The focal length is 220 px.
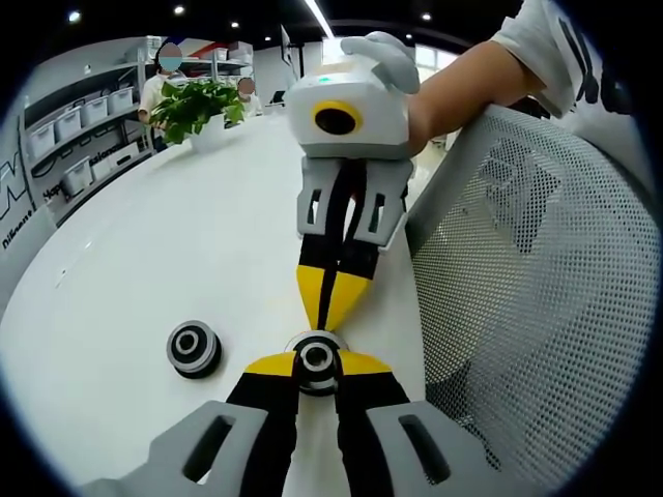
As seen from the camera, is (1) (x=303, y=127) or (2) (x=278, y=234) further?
(2) (x=278, y=234)

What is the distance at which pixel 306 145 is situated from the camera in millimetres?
125

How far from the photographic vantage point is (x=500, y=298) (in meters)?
0.132

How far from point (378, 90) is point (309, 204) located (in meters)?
0.091

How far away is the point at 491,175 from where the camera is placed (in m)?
0.162

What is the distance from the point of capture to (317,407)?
11.2cm

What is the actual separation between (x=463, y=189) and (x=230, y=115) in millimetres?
723

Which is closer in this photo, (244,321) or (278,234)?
(244,321)

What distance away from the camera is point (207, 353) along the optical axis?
11.9 cm

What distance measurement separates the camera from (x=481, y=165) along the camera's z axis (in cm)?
17.5

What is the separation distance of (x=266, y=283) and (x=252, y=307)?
0.028 metres

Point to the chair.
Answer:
[540, 259]

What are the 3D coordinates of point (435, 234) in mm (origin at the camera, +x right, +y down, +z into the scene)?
(124, -21, 232)

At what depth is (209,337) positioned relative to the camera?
128mm

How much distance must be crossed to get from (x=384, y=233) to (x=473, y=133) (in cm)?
18.1

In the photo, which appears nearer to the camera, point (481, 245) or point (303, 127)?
point (303, 127)

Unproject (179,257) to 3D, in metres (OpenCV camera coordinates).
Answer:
(-0.174, 0.005, 0.216)

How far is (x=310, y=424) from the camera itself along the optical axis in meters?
0.103
